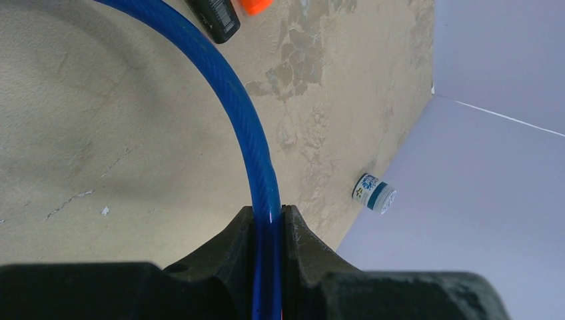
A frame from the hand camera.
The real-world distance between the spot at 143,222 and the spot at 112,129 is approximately 0.087 m.
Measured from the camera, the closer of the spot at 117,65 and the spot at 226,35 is the spot at 117,65.
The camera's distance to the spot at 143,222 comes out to 0.231 m.
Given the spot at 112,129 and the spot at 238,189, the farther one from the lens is the spot at 238,189.
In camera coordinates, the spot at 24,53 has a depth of 0.134 m.
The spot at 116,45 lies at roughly 0.160 m from the camera.
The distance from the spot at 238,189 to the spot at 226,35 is 0.161 m.
